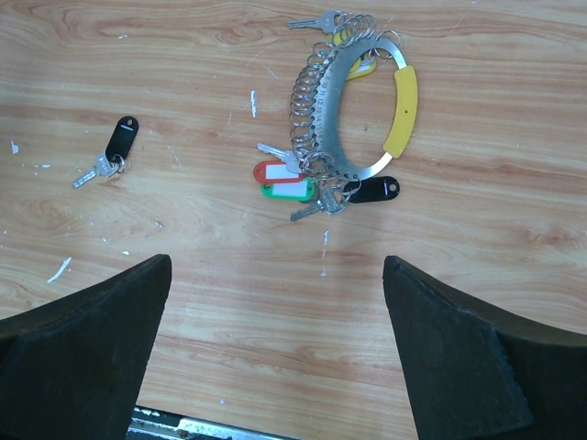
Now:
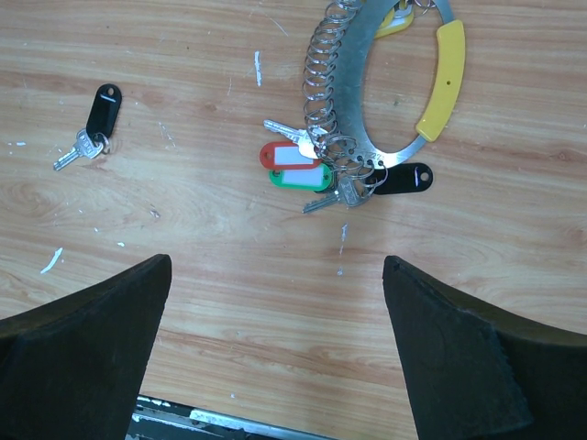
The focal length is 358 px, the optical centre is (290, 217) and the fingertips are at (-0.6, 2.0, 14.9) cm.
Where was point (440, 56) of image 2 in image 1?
[398, 92]
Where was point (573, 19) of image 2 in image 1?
[497, 67]
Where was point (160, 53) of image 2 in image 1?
[173, 92]
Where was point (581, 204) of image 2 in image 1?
[524, 209]
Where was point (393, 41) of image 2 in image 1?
[361, 82]
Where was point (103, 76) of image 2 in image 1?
[124, 110]
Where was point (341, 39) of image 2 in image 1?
[320, 80]
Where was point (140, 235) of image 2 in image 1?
[144, 243]
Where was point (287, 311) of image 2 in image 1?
[276, 312]
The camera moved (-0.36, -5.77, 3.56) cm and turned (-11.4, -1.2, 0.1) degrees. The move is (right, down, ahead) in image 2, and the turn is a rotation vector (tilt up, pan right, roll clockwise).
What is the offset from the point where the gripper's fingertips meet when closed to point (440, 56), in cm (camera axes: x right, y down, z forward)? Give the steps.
In image 1: (398, 92)
Lens distortion: small
With the camera's turn undone = (398, 92) rotated by (11.4, 1.2, -0.1) degrees = (417, 3)
Shift in y = 3 - 56 = -53 px
Pixels from centre = 3 - 217 = -214 px
Depth = (focal length · move down - pixels from centre · move ahead) / shift = (358 · (-5.77) - (-214) · 3.56) / (-53) = (-2065.66 - (-761.84)) / (-53) = -1303.82 / (-53) = 24.6 cm
Right of the camera ≈ 10.4 cm
Down from the camera ≈ -11.3 cm
From the fingertips = (right, down, depth) - fingertips = (10.4, -11.3, 24.6) - (-0.6, 2.0, 14.9) = (11.0, -13.3, 9.7) cm
Would the fingertips close on that exact spot? no
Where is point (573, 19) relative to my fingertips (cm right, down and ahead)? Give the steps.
In image 1: (497, 67)
Lens distortion: small
With the camera's turn undone = (497, 67) rotated by (11.4, 1.2, -0.1) degrees = (532, -29)
Shift in y = -29 - 19 = -48 px
Pixels from centre = -29 - 217 = -246 px
Depth = (focal length · move down - pixels from centre · move ahead) / shift = (358 · (-5.77) - (-246) · 3.56) / (-48) = (-2065.66 - (-875.76)) / (-48) = -1189.9 / (-48) = 24.8 cm
Right of the camera ≈ 19.8 cm
Down from the camera ≈ -13.8 cm
From the fingertips = (right, down, depth) - fingertips = (19.8, -13.8, 24.8) - (-0.6, 2.0, 14.9) = (20.4, -15.8, 9.9) cm
Would the fingertips close on that exact spot? no
